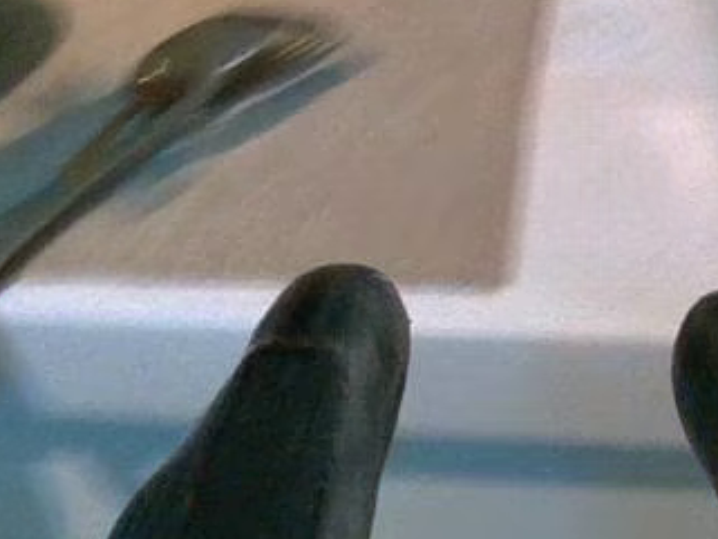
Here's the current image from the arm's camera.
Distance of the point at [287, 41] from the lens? 320 millimetres
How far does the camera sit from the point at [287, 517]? 63 millimetres
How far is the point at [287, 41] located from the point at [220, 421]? 264 millimetres
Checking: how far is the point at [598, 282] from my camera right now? 205 millimetres
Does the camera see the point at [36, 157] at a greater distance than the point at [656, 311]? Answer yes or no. yes
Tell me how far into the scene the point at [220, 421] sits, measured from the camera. 72 millimetres
